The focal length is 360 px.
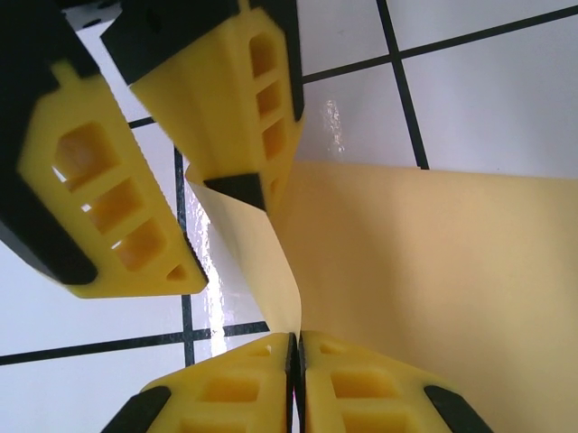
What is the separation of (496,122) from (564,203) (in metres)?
0.037

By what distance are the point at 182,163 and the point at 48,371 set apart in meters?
0.106

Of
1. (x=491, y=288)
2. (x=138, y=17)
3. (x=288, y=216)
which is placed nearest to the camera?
(x=138, y=17)

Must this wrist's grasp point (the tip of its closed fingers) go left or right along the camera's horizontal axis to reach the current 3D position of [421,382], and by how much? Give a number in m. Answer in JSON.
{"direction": "right", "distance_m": 0.022}

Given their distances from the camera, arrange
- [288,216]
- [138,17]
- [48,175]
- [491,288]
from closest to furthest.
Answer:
[48,175]
[138,17]
[491,288]
[288,216]

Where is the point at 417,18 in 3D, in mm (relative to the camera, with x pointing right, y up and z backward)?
(54, 85, -149)

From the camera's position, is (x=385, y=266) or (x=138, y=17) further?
(x=385, y=266)

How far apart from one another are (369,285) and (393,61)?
0.092 meters

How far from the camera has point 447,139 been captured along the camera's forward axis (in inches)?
5.31

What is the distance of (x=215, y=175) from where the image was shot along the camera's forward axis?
4.56 inches

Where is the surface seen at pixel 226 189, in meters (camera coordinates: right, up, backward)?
(-0.020, 0.010, -0.116)

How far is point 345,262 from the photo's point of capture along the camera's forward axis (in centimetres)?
13.3

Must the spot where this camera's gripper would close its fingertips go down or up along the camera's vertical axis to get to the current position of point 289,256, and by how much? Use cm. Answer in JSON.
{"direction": "up", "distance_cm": 2.0}

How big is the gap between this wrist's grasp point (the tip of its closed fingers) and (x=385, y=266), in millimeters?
52

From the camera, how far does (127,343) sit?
0.476ft

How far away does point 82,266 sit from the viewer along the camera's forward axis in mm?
67

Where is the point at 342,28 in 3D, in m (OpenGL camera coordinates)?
(0.024, 0.085, -0.156)

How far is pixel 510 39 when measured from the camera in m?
0.138

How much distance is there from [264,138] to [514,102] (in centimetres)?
9.6

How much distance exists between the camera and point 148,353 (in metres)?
0.142

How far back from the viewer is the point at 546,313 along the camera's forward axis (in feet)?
0.376

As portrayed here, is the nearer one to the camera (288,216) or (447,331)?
(447,331)

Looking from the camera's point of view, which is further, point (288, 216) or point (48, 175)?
point (288, 216)

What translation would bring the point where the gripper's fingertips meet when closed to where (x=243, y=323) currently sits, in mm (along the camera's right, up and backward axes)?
(-19, -5, -43)

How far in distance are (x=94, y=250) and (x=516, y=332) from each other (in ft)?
0.410

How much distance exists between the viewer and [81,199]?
0.210 feet

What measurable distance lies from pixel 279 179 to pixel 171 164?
69 millimetres
